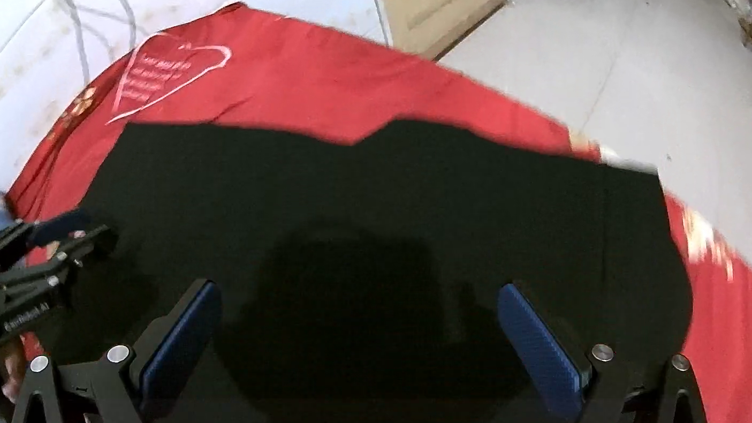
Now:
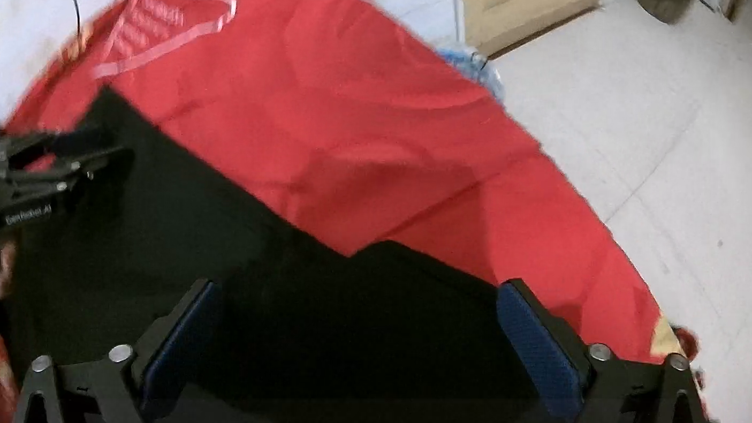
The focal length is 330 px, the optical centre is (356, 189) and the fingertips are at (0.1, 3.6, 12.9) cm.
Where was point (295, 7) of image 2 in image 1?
[281, 40]
